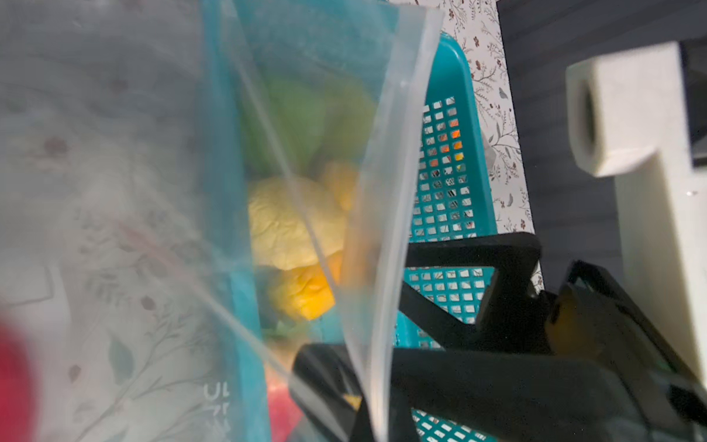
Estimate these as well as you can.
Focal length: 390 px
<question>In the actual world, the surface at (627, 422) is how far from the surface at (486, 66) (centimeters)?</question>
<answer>63.6</answer>
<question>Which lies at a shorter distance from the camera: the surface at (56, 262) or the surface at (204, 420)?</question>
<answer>surface at (56, 262)</answer>
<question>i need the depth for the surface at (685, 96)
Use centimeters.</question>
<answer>8.8</answer>
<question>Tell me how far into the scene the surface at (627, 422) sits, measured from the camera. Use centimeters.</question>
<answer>8.0</answer>
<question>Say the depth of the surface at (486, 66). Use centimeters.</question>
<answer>62.5</answer>
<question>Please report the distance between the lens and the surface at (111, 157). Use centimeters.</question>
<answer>25.8</answer>
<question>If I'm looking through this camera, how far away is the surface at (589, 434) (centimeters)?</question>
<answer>8.1</answer>
